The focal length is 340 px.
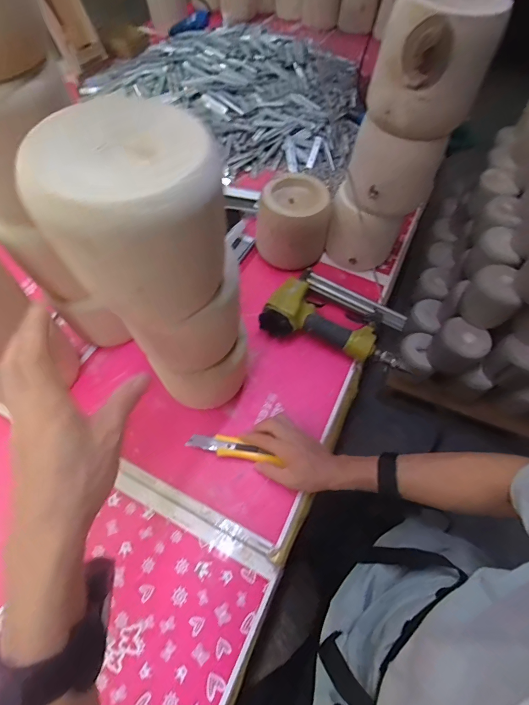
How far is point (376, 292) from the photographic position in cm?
68.7

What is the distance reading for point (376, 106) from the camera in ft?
1.59

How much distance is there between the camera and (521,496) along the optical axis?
0.34 meters

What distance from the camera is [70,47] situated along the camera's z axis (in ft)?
3.46

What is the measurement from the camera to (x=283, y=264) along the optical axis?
2.218ft

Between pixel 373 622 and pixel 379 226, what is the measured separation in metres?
0.59

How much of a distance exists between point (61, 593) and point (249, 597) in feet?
0.98

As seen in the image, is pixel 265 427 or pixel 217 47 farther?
pixel 217 47

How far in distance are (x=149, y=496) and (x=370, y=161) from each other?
594 millimetres

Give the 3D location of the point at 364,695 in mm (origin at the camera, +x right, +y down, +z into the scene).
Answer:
(96, 329, 330)

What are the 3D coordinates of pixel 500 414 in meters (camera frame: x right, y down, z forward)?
(0.789, 0.206, 1.151)

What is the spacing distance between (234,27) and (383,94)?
0.93 m

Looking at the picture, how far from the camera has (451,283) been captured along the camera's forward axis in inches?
49.73

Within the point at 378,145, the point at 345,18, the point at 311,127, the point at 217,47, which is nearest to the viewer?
the point at 378,145

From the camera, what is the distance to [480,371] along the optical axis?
1.03 meters

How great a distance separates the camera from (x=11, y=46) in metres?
0.27

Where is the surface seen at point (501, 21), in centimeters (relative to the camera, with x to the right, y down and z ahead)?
(28.0, -39.1, 40.7)

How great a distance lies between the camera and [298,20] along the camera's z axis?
1401 mm

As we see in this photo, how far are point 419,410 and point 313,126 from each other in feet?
2.99

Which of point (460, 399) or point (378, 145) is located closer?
point (378, 145)

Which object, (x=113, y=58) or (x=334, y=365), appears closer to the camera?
(x=334, y=365)

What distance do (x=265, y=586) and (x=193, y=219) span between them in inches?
17.29

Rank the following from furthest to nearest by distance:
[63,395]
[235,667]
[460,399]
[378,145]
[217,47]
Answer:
[460,399]
[217,47]
[378,145]
[235,667]
[63,395]
